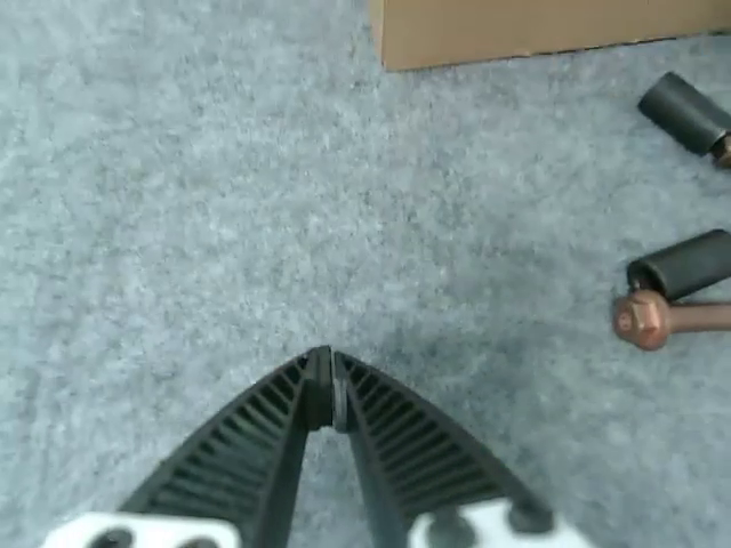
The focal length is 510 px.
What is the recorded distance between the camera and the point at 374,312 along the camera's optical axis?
0.183m

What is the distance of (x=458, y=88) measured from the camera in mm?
230

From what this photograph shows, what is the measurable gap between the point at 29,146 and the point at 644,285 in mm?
244

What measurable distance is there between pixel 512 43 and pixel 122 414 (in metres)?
0.214

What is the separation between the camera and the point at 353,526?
6.04 inches

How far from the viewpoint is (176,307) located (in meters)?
0.183

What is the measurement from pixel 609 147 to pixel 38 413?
0.769ft

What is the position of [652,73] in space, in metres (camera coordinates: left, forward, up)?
(-0.131, 0.235, 0.091)

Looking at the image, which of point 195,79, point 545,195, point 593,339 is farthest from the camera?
point 195,79

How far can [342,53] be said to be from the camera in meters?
0.238

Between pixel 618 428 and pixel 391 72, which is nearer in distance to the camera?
pixel 618 428

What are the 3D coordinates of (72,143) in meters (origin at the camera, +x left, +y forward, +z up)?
(0.120, 0.213, 0.054)

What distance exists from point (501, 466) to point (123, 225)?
166mm

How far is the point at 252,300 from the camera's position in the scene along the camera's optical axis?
184 millimetres

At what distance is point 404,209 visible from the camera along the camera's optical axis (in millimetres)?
202

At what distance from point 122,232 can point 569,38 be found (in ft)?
0.677

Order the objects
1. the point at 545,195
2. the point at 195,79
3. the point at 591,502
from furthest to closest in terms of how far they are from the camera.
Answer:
the point at 195,79 > the point at 545,195 > the point at 591,502

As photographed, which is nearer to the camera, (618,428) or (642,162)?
(618,428)

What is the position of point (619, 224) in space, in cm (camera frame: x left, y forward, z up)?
(-9.9, 20.0, 1.9)

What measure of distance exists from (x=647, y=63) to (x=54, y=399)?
27.7cm

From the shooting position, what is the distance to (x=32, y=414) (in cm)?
16.6

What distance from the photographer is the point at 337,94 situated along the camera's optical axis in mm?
228

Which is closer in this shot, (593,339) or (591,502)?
(591,502)
